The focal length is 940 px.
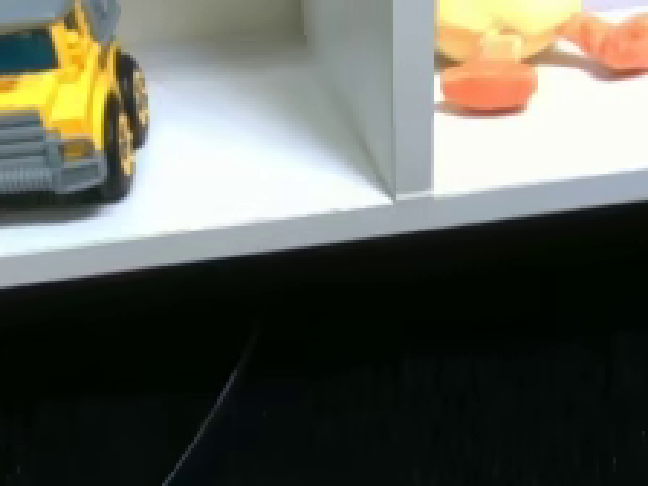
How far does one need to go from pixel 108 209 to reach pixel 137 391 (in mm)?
98

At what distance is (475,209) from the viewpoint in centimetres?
30.6

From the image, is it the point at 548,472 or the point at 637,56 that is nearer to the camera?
the point at 548,472

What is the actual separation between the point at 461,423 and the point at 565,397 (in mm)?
41

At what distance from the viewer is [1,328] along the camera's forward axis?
417mm

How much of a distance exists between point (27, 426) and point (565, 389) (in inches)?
8.14

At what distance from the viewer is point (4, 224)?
0.30 meters

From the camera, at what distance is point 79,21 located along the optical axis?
0.995 ft

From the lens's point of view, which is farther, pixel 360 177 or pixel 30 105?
pixel 360 177

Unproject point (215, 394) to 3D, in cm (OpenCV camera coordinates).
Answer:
(-4.4, 6.0, 36.7)

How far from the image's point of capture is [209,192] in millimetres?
312

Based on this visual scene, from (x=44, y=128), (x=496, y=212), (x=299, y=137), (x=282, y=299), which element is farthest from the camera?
(x=282, y=299)

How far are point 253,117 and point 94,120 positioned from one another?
0.09m

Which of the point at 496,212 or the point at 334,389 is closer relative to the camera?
the point at 496,212

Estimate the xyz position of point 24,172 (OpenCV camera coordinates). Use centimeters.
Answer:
(-9.2, -2.2, 28.1)

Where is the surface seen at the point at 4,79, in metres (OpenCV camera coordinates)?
(-0.100, -0.051, 0.288)

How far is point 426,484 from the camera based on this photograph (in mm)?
320

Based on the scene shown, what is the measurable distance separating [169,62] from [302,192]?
0.15 metres

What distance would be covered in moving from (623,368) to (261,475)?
145 millimetres

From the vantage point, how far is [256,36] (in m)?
0.45

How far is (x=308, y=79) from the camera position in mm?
399

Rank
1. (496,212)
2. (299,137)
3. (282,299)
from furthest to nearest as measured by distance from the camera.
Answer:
(282,299), (299,137), (496,212)

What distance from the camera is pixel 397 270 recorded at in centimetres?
44.0
